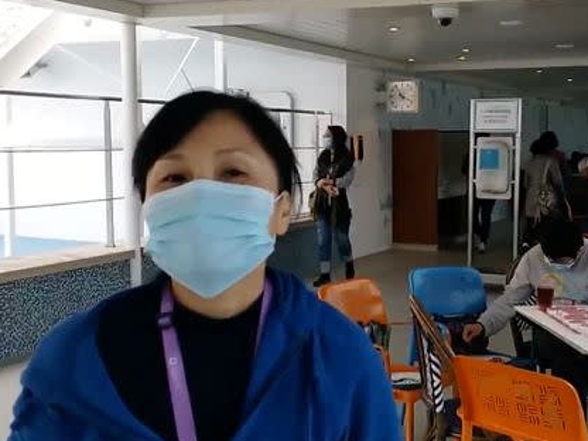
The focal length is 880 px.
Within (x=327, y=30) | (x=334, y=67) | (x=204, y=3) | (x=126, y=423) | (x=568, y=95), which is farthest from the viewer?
(x=568, y=95)

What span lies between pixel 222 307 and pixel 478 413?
5.42 ft

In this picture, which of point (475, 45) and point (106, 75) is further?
point (106, 75)

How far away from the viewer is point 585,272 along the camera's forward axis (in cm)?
414

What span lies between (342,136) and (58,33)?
3.14 meters

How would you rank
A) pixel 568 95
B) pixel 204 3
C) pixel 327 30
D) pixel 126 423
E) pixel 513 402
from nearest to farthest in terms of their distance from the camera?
pixel 126 423 → pixel 513 402 → pixel 204 3 → pixel 327 30 → pixel 568 95

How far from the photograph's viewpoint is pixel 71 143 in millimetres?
14721

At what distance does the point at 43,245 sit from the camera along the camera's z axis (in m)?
13.5

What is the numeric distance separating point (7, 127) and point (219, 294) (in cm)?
956

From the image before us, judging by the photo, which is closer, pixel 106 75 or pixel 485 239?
pixel 485 239

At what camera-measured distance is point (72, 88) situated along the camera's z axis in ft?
50.3

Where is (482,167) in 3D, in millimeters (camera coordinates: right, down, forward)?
(1800, -506, 8303)

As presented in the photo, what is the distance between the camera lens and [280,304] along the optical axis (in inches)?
51.0

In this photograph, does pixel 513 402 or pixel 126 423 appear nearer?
pixel 126 423

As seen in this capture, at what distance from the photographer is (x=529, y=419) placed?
255 cm

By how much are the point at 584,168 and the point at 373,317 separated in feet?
17.6

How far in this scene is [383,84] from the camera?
11.3 meters

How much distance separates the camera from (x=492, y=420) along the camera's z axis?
2.67m

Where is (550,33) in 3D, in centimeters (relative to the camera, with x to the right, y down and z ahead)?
(249, -182, 838)

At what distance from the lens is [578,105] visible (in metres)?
22.5

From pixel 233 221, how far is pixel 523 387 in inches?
61.2

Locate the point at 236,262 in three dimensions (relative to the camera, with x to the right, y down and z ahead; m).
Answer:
(-0.08, 0.06, 1.28)

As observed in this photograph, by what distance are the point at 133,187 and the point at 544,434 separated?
1635 mm
